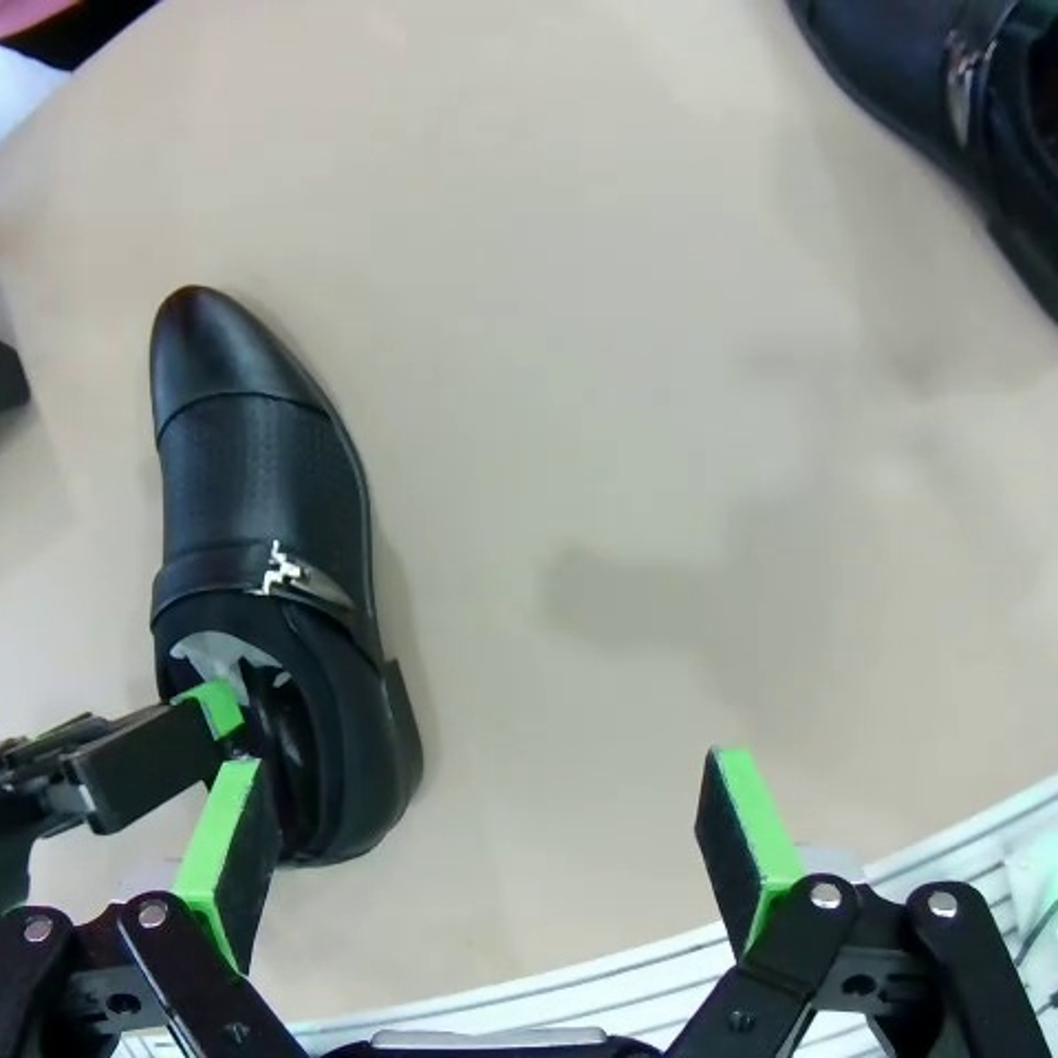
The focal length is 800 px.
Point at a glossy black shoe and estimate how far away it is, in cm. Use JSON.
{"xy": [263, 589], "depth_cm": 30.0}
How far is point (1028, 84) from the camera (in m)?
0.201
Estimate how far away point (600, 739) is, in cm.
35.6
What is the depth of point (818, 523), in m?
0.322
